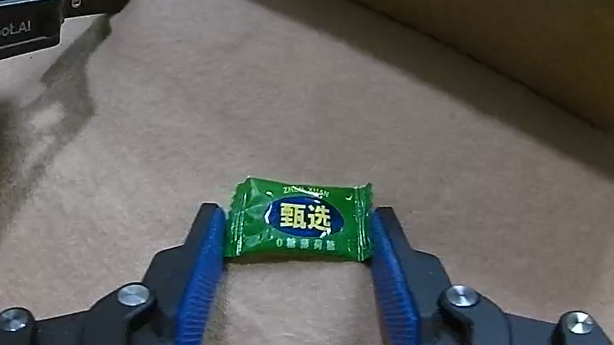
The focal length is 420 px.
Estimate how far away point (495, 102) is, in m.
0.149
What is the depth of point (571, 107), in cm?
14.0
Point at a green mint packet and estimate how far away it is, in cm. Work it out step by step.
Location: (272, 217)
Opposite edges: (297, 255), (299, 184)
Size in the image = sqrt((299 - 297)^2 + (255 - 184)^2) = 71 px
Real size ≈ 2.2 cm
Distance from the camera = focal length * real size / size in the image = 420 * 2.2 / 71 = 13.0 cm
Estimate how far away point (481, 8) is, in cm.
13.4
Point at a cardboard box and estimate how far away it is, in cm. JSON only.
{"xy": [592, 44], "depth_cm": 11.2}
